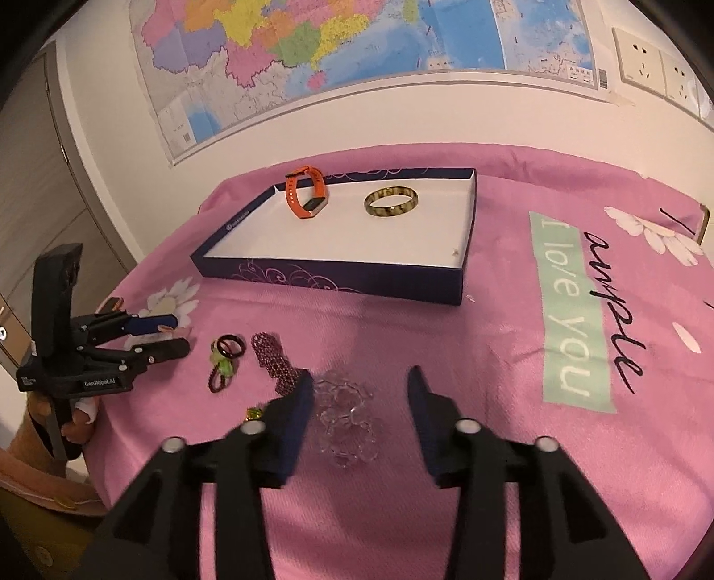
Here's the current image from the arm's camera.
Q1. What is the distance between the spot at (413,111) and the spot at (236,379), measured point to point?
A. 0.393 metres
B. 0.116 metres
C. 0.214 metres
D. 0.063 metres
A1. A

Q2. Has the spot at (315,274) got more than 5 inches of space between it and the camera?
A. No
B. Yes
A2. B

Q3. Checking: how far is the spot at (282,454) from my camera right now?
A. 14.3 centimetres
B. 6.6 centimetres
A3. B

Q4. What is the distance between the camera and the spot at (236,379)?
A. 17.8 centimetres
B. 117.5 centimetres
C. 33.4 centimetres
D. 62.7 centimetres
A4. A

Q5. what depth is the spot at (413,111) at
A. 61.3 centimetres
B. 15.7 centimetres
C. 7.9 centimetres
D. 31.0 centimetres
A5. D

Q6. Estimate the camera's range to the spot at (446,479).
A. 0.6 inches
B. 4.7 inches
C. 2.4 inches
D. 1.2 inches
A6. C

